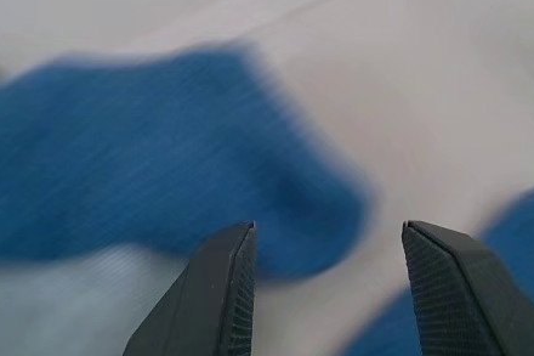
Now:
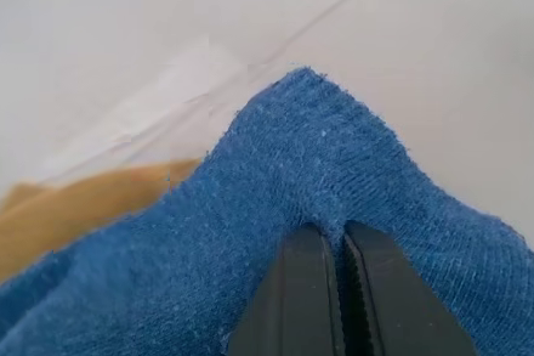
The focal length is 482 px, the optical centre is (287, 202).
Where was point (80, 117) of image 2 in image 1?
[117, 30]
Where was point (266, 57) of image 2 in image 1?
[282, 18]
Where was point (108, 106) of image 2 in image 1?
[143, 26]
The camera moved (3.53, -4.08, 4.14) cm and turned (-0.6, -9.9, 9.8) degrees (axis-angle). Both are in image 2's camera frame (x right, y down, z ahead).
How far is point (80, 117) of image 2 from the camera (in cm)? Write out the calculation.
In image 1: (117, 30)
Lens distortion: small
Corrected for the turn = (117, 30) rotated by (0.6, 9.9, -9.8) degrees = (180, 56)
Shift in x = 180 − 80 = 100 px
Pixels from centre = 180 − 287 = -107 px
Depth = (focal length × move right − pixels from centre × move ahead) ÷ shift = (482 × 3.53 − (-107) × 4.14) ÷ 100 = (1701.46 − (-442.98)) ÷ 100 = 2144.44 ÷ 100 = 21.4 cm
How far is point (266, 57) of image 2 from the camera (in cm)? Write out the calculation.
In image 1: (282, 18)
Lens distortion: small
Corrected for the turn = (282, 18) rotated by (0.6, 9.9, -9.8) degrees = (333, 7)
Shift in x = 333 − 266 = 67 px
Pixels from centre = 333 − 287 = 46 px
Depth = (focal length × move right − pixels from centre × move ahead) ÷ shift = (482 × 3.53 − 46 × 4.14) ÷ 67 = (1701.46 − 190.44) ÷ 67 = 1511.02 ÷ 67 = 22.6 cm
